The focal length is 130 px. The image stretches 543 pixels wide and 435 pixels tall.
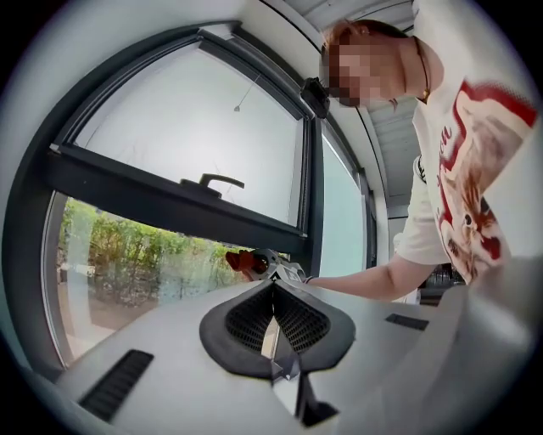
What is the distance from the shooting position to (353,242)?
1203mm

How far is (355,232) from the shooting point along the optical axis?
4.293ft

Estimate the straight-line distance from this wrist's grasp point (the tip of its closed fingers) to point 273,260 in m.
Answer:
0.229

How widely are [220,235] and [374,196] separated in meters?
3.228

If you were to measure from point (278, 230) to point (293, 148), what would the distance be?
507 mm

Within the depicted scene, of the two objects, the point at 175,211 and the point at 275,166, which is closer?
the point at 175,211

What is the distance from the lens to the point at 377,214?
2.231 m

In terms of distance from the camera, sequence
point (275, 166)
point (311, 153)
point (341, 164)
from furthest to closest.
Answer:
point (341, 164) > point (311, 153) > point (275, 166)

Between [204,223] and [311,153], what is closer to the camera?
[204,223]

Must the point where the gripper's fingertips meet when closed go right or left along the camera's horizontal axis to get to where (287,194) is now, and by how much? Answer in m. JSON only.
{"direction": "right", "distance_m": 0.069}

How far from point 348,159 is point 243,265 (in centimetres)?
219.3

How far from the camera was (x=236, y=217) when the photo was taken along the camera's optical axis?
34.4 cm

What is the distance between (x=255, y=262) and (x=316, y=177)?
48.2 centimetres

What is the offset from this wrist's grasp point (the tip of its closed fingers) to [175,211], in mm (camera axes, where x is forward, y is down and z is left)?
(140, -61, 222)

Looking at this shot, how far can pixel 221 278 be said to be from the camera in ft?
1.259

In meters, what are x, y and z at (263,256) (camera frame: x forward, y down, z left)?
(0.355, 0.119, 0.020)

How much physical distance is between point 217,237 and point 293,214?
1.153 feet

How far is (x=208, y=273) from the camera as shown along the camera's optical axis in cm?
36.1

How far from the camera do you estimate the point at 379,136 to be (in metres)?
1.516

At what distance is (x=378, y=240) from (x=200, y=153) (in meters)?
2.988

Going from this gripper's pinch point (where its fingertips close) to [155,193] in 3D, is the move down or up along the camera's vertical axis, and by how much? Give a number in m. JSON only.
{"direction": "up", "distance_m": 0.099}

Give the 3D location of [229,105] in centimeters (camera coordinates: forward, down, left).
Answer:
(43.1, -45.8, 17.3)

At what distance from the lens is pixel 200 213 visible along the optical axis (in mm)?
288

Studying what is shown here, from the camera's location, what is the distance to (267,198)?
50.4cm

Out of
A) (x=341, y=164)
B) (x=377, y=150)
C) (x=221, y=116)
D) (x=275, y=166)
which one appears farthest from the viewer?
(x=377, y=150)

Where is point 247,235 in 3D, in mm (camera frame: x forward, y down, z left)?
(368, 62, 68)

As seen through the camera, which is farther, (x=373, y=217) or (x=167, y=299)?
(x=373, y=217)
